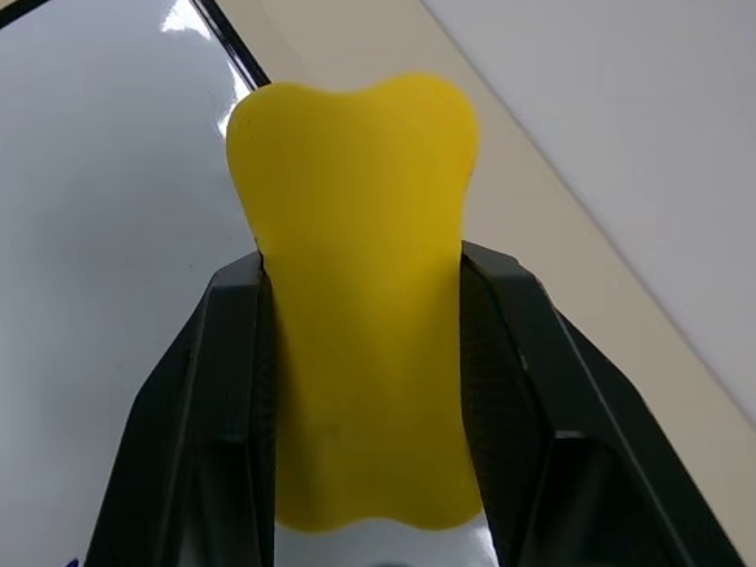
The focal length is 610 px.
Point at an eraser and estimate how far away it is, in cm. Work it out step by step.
Location: (357, 310)
Edge pixels: (351, 92), (361, 519)
Size in the image = sqrt((361 - 351)^2 + (519 - 92)^2) = 427 px
Physical size: about 6.2 cm
Depth = focal length * physical size / size in the image = 610 * 6.2 / 427 = 8.9 cm
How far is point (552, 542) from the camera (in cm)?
6.7
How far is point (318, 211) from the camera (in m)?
0.09
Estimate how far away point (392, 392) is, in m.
0.08
